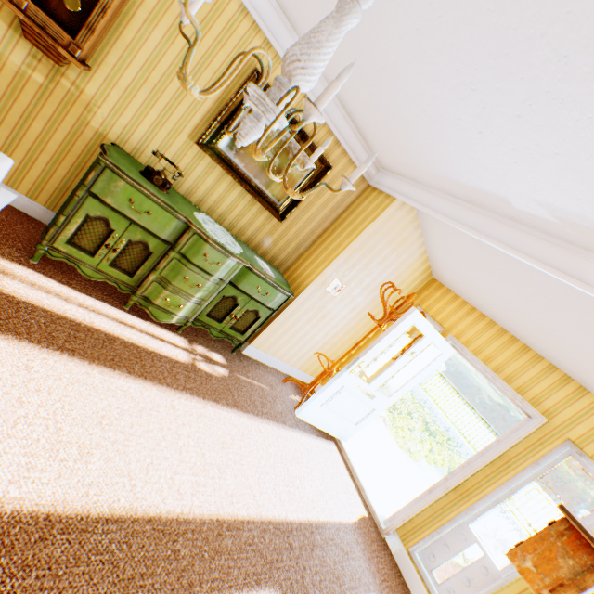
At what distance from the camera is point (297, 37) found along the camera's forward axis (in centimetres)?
298

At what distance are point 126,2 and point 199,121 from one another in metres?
0.99

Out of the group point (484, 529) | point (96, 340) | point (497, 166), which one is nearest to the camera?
point (497, 166)

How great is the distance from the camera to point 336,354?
5141 millimetres

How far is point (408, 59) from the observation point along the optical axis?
78.1 inches

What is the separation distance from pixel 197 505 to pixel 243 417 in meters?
1.16

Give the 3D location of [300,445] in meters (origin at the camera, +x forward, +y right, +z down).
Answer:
(3.71, 0.04, 1.85)

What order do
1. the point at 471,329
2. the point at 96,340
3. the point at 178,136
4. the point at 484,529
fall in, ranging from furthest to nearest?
the point at 484,529 → the point at 471,329 → the point at 178,136 → the point at 96,340

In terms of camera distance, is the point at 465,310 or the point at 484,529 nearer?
the point at 465,310

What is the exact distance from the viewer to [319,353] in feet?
14.7

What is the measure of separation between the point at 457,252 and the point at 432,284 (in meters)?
1.15

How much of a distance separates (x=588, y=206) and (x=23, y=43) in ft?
14.4

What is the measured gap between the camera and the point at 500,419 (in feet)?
196

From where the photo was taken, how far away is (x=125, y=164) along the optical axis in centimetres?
270

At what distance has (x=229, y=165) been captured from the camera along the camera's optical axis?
11.5 feet

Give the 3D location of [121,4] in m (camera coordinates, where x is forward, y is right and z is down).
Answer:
(2.45, -1.45, -2.42)

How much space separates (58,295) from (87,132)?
1.64 metres

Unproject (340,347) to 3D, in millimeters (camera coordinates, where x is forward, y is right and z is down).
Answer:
(5074, 737, 864)

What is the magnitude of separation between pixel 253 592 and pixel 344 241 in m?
3.55

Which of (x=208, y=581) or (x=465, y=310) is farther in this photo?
(x=465, y=310)

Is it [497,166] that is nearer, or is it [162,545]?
[162,545]

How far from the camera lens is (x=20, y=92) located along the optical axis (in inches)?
104

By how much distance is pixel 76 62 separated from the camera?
238 cm
